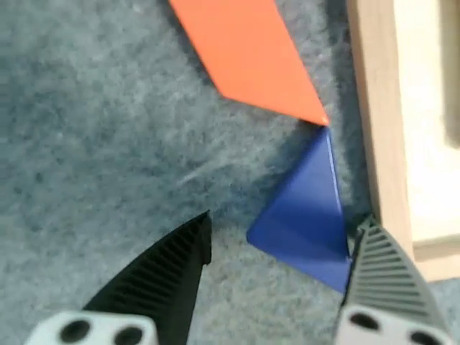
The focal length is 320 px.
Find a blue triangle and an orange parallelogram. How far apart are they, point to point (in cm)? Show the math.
Blue triangle: at (299, 228), depth ≈ 11.1 cm
Orange parallelogram: at (240, 39), depth ≈ 9.4 cm
Offset in the image plane ≈ 6.1 cm
Depth offset = 11.1 − 9.4 = 1.7 cm
Straight-line distance = √(offset in the image plane² + depth offset²) = √(6.1² + 1.7²) = 6.3 cm
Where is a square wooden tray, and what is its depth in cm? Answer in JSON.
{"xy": [405, 39], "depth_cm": 9.7}
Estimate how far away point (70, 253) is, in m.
0.130
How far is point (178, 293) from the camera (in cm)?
8.9
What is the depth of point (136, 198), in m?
0.121
